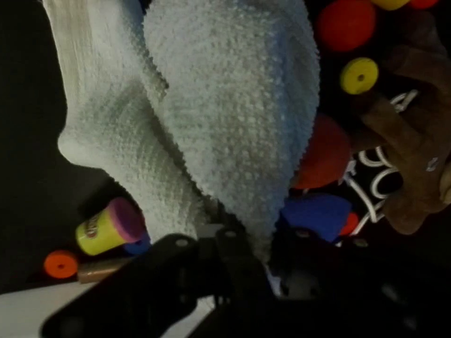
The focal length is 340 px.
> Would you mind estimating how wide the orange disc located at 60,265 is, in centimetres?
3.9 cm
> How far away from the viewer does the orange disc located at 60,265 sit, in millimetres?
409 mm
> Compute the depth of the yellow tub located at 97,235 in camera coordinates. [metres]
0.354 m
